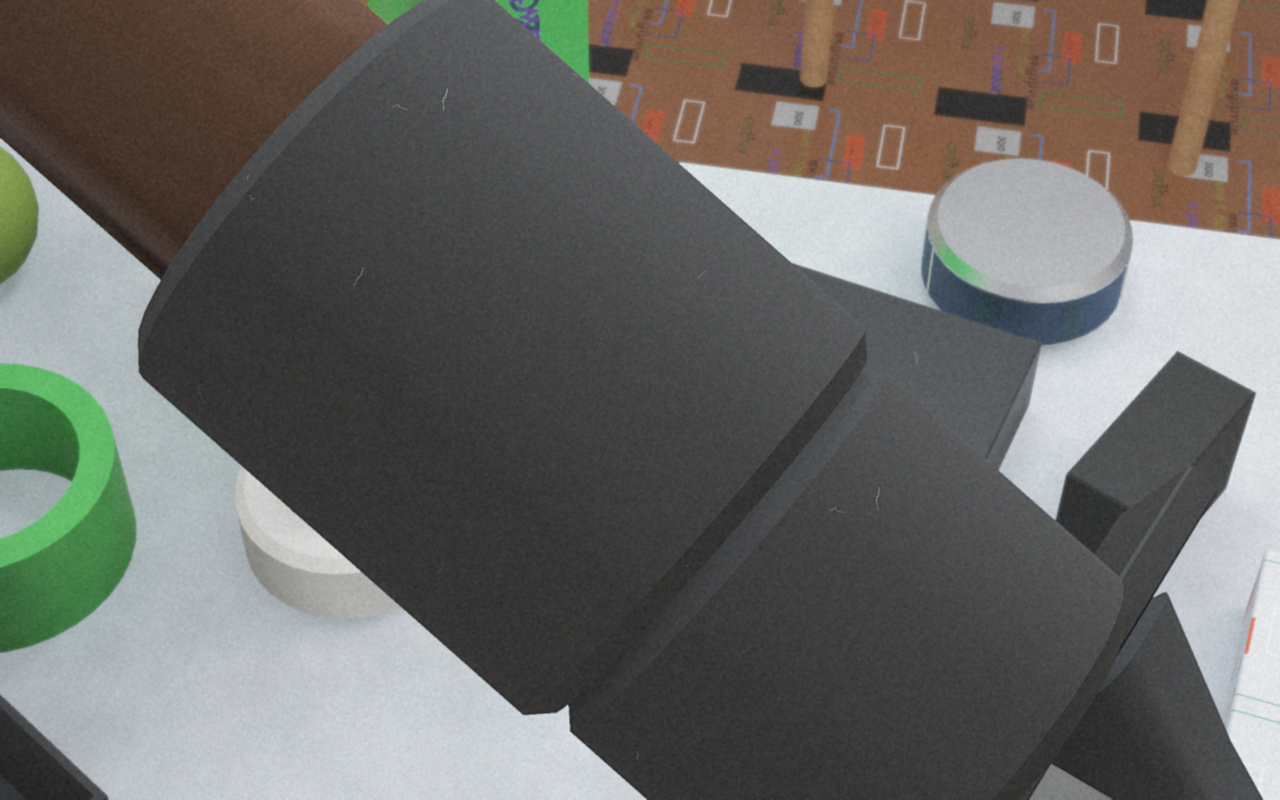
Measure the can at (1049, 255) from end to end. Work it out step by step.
Real size ≈ 8.5 cm
Endpoints: (928, 211), (1124, 282)
Size in the image = √((1124 - 928)² + (282 - 211)²) = 208 px
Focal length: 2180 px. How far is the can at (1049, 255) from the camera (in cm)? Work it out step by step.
Distance from the camera = focal length × real size / size in the image = 2180 × 8.5 / 208 = 89.1 cm
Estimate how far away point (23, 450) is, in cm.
84.9
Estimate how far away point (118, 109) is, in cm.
28.7
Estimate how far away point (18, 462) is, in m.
0.85
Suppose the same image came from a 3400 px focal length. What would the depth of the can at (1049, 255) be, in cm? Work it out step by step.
Distance from the camera = focal length × real size / size in the image = 3400 × 8.5 / 208 = 138.9 cm
